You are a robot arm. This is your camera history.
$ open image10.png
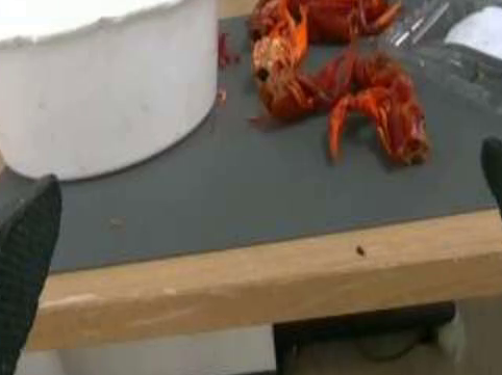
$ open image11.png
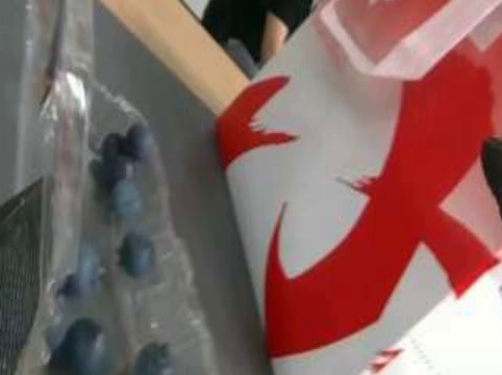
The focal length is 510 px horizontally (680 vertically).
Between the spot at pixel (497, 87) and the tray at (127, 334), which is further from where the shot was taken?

spot at pixel (497, 87)

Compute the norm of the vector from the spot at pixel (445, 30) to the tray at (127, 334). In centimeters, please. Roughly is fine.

24

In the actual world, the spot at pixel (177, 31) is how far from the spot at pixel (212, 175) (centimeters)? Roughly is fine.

23

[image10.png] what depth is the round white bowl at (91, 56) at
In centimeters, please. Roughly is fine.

32

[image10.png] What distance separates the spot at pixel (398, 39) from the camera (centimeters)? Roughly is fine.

44

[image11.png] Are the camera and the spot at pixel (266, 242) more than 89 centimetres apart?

no

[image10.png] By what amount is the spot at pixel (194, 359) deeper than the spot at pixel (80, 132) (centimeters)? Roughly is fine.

85

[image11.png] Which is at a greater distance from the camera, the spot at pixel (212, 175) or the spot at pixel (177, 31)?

spot at pixel (177, 31)

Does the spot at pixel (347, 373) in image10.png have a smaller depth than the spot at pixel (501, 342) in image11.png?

no

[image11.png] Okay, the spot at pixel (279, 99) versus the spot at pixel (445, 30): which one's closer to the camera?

spot at pixel (445, 30)

